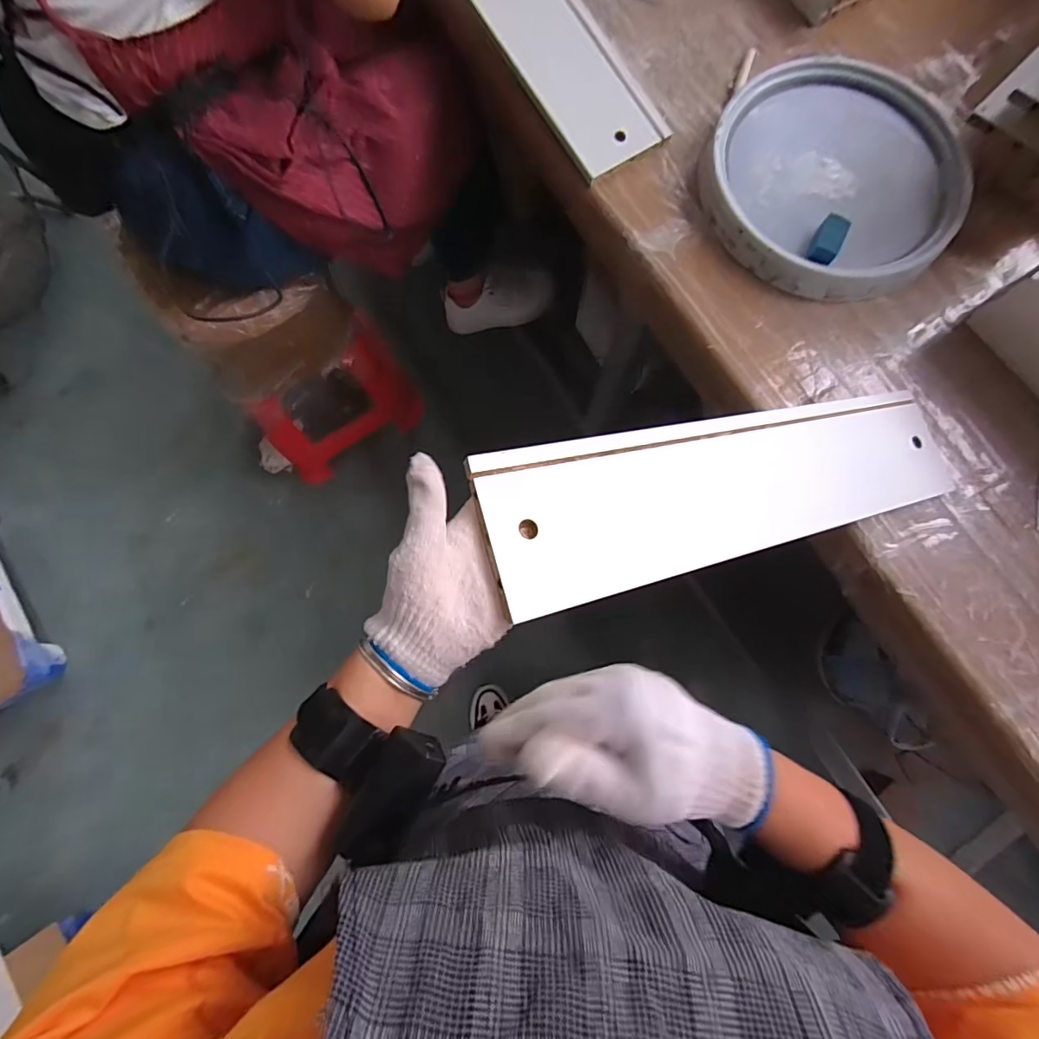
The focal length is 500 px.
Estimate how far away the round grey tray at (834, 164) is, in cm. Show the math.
Endpoints: (695, 181), (972, 181)
Actual span: about 33.2 cm
Span in the image = 972 - 695 = 277 px
Distance from the camera = focal length * actual span / span in the image = 500 * 33.2 / 277 = 59.9 cm
